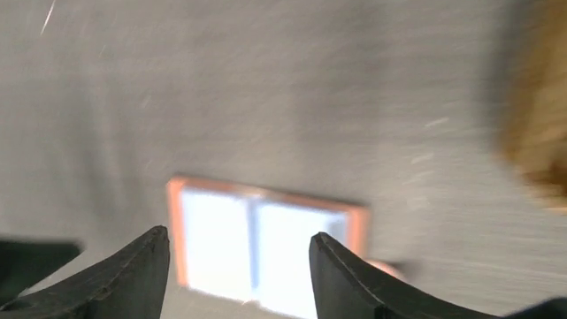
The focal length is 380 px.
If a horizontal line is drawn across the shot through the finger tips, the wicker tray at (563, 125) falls above it.
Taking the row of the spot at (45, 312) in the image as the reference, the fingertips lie above it.
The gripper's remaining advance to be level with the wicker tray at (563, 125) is 6.9 cm.
